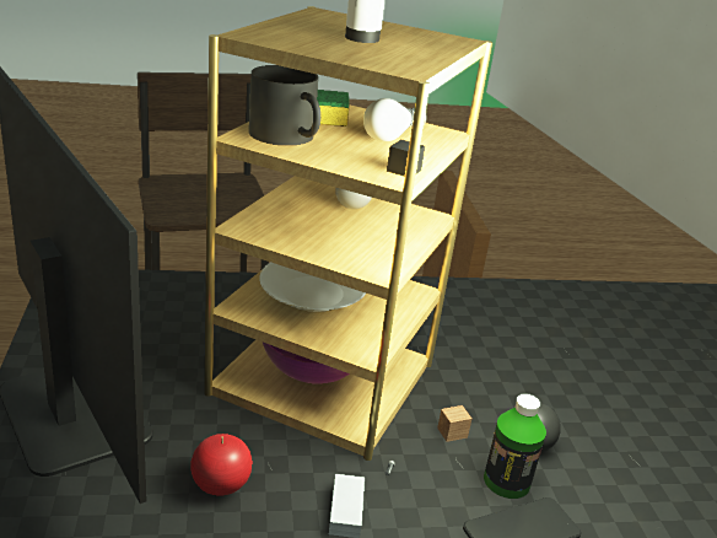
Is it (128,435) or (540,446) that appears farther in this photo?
(540,446)

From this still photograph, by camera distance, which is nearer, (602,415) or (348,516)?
(348,516)

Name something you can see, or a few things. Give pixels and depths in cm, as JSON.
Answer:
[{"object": "block", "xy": [346, 506], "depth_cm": 99.8}, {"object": "phone", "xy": [522, 528], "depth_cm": 102.1}, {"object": "cube", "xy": [400, 156], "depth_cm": 94.5}, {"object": "bulb", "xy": [387, 119], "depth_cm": 101.7}]

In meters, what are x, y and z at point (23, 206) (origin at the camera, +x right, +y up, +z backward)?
(-0.491, 0.091, -1.124)

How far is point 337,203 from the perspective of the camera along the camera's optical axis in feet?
3.881

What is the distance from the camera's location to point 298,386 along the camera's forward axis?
1211 mm

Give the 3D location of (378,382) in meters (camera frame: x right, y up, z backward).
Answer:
(0.027, -0.153, -1.041)

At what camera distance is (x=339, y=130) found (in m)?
1.075

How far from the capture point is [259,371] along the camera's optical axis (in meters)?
1.232

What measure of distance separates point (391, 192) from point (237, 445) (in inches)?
15.26

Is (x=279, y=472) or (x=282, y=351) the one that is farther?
(x=282, y=351)

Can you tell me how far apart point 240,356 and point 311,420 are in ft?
0.616

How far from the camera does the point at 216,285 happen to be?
1.477 m

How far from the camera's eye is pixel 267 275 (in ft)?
3.915

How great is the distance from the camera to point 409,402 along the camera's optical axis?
1.235 metres

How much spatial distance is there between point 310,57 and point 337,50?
51 mm

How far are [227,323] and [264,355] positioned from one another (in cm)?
16.7

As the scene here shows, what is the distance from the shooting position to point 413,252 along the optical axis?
1.069 metres
